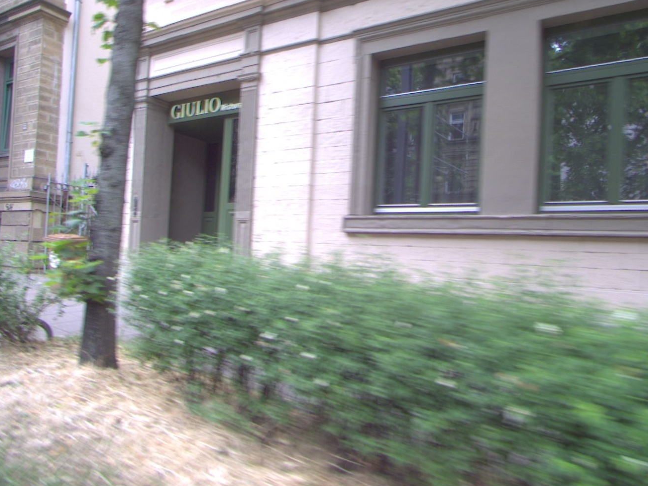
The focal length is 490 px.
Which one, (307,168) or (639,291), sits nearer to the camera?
(639,291)

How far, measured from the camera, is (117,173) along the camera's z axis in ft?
12.9

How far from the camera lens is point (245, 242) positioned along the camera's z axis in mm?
6725

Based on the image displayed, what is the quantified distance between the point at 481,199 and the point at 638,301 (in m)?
1.69

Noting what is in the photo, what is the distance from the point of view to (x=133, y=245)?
8139mm

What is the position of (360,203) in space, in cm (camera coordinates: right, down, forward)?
(45, -44, 579)

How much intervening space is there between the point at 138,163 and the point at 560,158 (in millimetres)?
6291

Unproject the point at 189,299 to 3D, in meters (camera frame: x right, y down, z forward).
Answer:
(-0.74, 0.30, 2.73)

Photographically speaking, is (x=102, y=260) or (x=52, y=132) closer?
(x=102, y=260)

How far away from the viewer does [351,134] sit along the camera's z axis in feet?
19.6

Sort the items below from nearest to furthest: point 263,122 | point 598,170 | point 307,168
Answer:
point 598,170 < point 307,168 < point 263,122

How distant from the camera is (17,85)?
10658mm

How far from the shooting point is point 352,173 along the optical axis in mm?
5840

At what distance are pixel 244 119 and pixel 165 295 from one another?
445cm

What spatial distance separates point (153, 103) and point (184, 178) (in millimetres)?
1372

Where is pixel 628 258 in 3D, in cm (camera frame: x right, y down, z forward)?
(272, 13, 418)

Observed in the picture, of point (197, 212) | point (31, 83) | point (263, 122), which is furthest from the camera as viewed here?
point (31, 83)

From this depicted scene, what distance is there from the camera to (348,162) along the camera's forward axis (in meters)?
5.94

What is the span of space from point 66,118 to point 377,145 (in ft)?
25.5

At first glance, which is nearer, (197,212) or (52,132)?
(197,212)

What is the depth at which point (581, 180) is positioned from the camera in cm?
489

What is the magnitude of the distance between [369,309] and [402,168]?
13.5ft

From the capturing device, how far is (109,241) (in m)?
3.88
